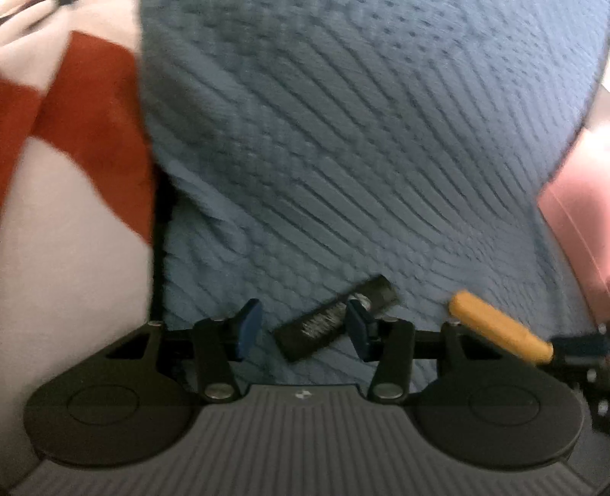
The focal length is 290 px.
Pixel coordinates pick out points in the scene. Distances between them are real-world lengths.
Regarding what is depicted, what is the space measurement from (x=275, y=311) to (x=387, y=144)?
5.01 inches

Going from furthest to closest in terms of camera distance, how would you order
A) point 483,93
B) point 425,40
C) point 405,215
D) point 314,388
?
point 405,215, point 483,93, point 425,40, point 314,388

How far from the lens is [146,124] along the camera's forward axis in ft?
0.42

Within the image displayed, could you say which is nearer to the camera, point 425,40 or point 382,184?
point 425,40

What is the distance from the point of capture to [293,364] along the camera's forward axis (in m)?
0.15

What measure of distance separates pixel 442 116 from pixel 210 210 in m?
0.16

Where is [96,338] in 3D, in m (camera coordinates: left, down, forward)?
(0.075, 0.035, 0.079)

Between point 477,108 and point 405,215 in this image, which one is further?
point 405,215

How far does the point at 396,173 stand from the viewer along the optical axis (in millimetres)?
188

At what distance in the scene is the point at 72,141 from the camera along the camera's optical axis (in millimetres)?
76

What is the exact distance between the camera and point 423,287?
0.636 ft

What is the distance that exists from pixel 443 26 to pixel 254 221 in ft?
0.56

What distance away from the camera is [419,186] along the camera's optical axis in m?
0.20

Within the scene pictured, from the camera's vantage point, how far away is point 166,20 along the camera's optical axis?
90 mm

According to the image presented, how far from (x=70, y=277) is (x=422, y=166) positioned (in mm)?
212

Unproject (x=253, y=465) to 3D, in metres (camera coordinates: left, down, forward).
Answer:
(0.009, 0.040, 0.040)

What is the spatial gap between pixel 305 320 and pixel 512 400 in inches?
5.18

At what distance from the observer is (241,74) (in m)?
0.12

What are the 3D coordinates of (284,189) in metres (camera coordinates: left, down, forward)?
(0.013, -0.032, 0.177)

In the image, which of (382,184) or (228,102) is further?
(382,184)

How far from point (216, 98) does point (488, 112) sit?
0.18 metres

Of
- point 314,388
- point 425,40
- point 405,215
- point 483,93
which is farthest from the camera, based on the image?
point 405,215

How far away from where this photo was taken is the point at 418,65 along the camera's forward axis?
13.4cm
